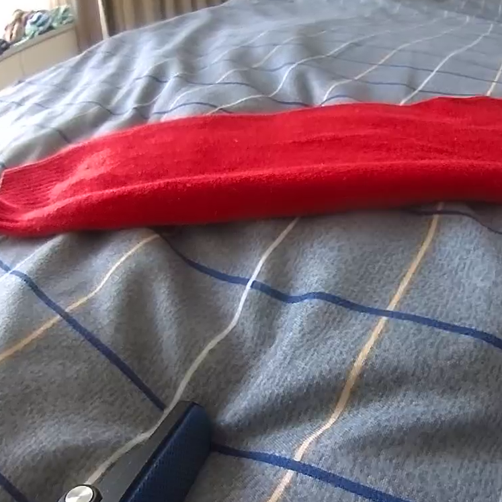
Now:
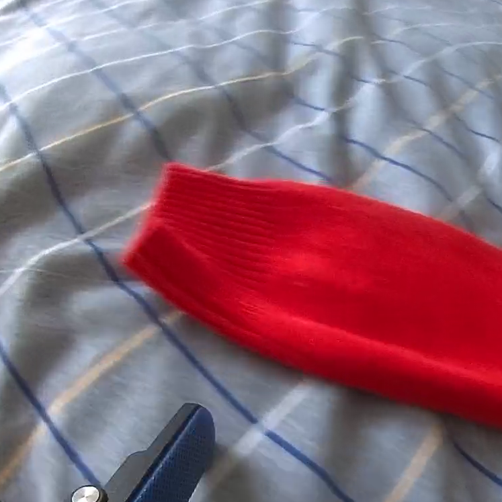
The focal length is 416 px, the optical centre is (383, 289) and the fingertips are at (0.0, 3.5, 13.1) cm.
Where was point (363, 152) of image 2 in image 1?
[155, 116]
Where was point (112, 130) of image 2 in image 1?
out of view
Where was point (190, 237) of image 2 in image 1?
[10, 199]
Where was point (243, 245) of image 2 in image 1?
[41, 190]
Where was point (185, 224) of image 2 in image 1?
[11, 194]
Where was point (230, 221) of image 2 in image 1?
[37, 181]
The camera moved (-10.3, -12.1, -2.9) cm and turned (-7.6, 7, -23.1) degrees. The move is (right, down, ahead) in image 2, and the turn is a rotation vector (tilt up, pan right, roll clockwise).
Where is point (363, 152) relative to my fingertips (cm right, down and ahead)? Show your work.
Match in image 1: (155, 116)
Lens distortion: too large to triangulate
Depth by eye ≈ 21.9 cm
Right of the camera ≈ -1.0 cm
Down from the camera ≈ -7.5 cm
Offset = (right, down, depth) - fingertips = (-1.0, -7.5, 21.9) - (0.0, 3.5, 13.1) = (-1.0, -11.0, 8.8) cm
Would the fingertips close on that exact spot? no
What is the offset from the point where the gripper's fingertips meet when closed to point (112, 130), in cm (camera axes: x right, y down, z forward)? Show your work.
Match in image 1: out of view, so can't triangulate
Depth by eye ≈ 14.6 cm
Right of the camera ≈ -12.0 cm
Down from the camera ≈ -7.0 cm
Offset = (right, down, depth) - fingertips = (-12.0, -7.0, 14.6) - (0.0, 3.5, 13.1) = (-12.0, -10.5, 1.5) cm
Would the fingertips close on that exact spot? no
